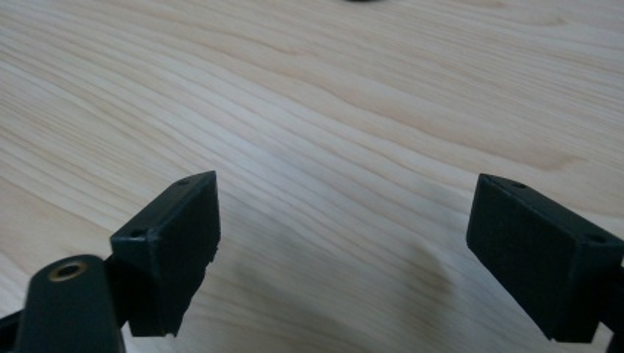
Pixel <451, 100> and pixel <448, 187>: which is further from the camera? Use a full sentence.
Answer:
Between pixel <451, 100> and pixel <448, 187>, the greater distance from the camera belongs to pixel <451, 100>.
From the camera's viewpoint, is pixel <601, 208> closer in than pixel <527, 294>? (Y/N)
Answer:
N
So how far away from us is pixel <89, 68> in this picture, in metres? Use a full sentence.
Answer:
In this image, the depth of pixel <89, 68> is roughly 0.160 metres.
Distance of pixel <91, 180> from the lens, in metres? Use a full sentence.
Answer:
Looking through the camera, pixel <91, 180> is about 0.128 metres away.
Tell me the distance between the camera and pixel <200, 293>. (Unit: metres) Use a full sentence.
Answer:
The camera is separated from pixel <200, 293> by 0.106 metres.
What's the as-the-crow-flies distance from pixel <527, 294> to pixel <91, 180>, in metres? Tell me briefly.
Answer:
Straight-line distance, pixel <527, 294> to pixel <91, 180>: 0.151 metres.
